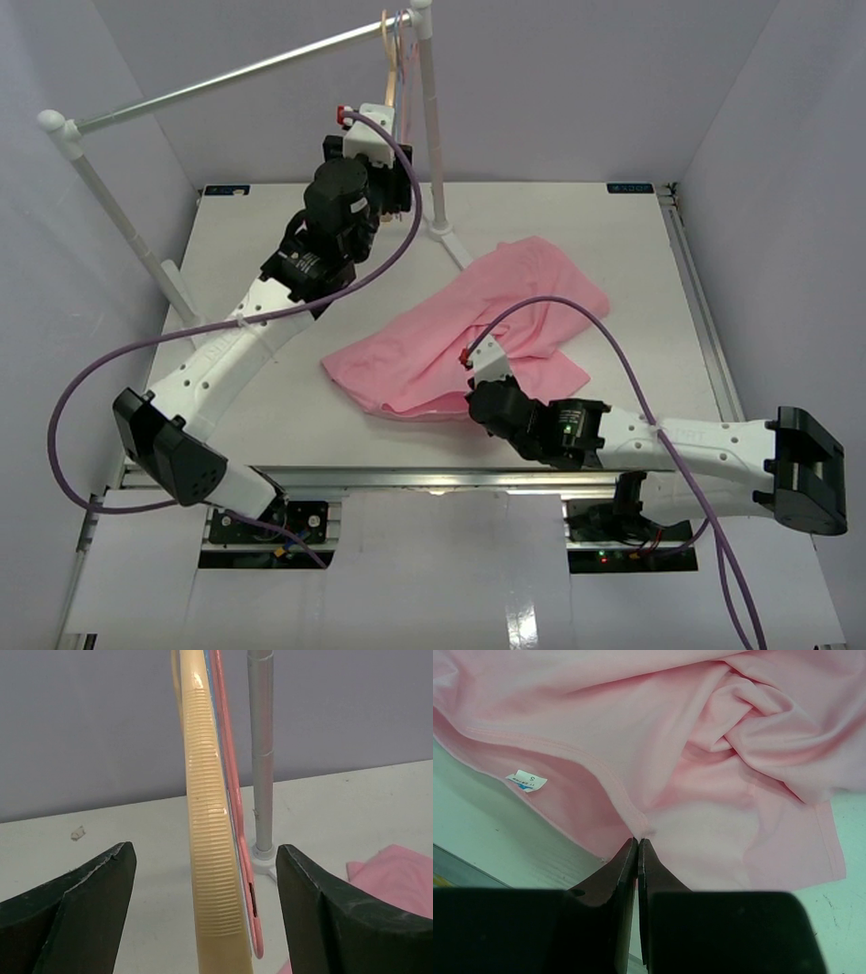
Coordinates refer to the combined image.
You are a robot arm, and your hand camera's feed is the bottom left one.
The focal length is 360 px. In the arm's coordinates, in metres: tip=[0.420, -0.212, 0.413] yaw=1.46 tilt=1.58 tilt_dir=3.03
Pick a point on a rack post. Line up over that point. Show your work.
Rack post: at (260, 726)
Where the gripper would land: (205, 862)
Error right in the image ≈ 0.043 m
Error up in the image ≈ 0.195 m
Image right, in the arm's axes = (cos(yaw), sin(yaw)) = (cos(1.46), sin(1.46)) = (0.111, 0.994)
Image up, in the arm's axes = (-sin(yaw), cos(yaw)) = (-0.994, 0.111)
Move = error right × image right + error up × image up = 0.043 × (0.111, 0.994) + 0.195 × (-0.994, 0.111) = (-0.189, 0.064) m
Target = tip + move = (0.420, -0.212) + (-0.189, 0.064) = (0.231, -0.148) m
Distance to move = √((-0.189)² + 0.064²) = 0.200 m
Already lined up (within 0.02 m)? 0.200 ≥ 0.02, so no
